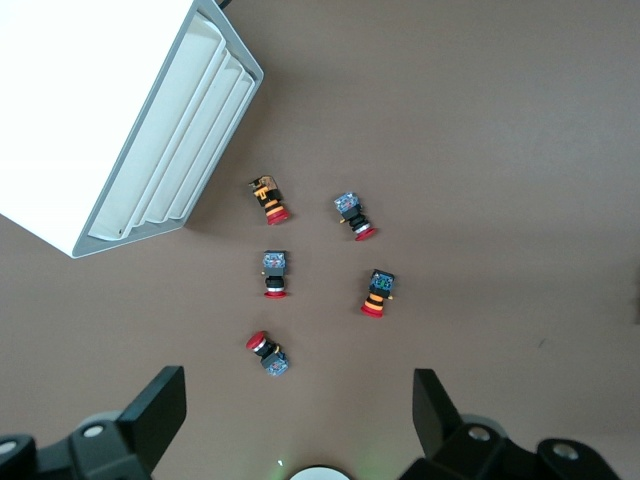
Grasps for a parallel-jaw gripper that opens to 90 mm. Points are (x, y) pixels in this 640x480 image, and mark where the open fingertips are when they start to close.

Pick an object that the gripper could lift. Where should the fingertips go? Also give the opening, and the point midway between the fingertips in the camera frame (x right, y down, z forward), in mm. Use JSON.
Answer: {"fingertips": [[362, 287], [394, 296]], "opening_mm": 57, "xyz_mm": [94, 81, 657]}

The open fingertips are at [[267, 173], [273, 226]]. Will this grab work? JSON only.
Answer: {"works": true}

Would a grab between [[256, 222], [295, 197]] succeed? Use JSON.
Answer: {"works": true}

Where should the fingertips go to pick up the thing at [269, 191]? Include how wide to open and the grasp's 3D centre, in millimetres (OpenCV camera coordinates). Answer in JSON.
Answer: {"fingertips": [[257, 206], [285, 191]], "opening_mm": 53, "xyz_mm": [-84, -74, 636]}

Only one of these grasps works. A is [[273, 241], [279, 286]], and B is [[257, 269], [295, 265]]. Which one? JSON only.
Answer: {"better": "B", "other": "finger_hits_object"}

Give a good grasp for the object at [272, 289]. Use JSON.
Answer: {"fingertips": [[260, 272], [291, 273]]}

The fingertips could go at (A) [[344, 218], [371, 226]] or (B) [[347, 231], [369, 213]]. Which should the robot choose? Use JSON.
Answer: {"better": "B", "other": "too_narrow"}

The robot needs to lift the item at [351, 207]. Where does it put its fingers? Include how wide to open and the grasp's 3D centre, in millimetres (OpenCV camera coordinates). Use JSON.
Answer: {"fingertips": [[340, 224], [367, 208]], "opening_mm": 52, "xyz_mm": [51, -46, 638]}

